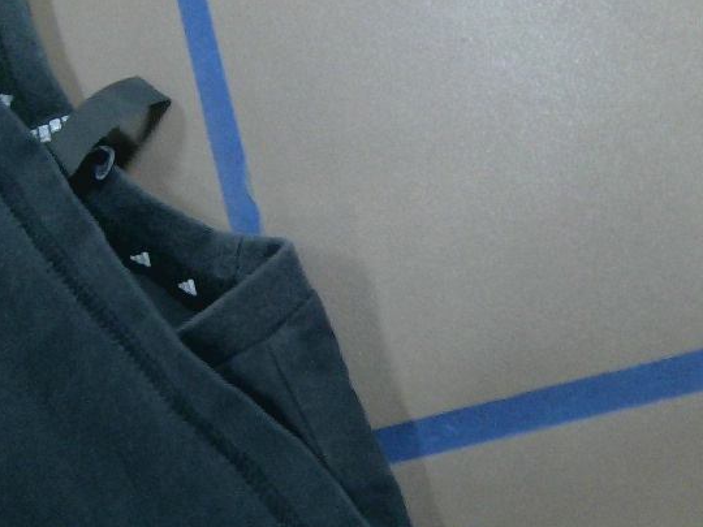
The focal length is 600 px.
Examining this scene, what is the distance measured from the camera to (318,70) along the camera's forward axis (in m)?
0.189

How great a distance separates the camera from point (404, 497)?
0.529 ft

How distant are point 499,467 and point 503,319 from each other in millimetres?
39

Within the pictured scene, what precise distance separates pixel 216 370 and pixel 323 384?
1.15 inches

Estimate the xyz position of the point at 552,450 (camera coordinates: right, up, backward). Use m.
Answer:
(0.052, -0.049, -0.158)

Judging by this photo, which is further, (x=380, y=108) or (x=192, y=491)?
(x=380, y=108)

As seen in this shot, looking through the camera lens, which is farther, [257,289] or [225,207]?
[225,207]

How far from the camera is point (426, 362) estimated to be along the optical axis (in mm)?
167

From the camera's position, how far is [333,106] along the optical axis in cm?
18.6

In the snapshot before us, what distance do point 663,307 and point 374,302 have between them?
76 millimetres

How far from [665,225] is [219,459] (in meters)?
0.134

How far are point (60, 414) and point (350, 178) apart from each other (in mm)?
108

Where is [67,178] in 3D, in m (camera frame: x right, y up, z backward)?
(-0.086, 0.026, -0.179)

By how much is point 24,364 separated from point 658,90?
0.197m

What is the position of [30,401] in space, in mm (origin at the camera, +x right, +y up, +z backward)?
(-93, -40, -171)

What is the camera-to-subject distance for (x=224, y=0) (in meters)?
0.199

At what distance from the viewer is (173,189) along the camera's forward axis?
0.189 metres

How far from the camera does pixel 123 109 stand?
187 millimetres

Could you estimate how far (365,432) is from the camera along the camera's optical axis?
0.157m

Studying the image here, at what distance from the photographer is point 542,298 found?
0.165 metres

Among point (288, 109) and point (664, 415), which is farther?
point (288, 109)
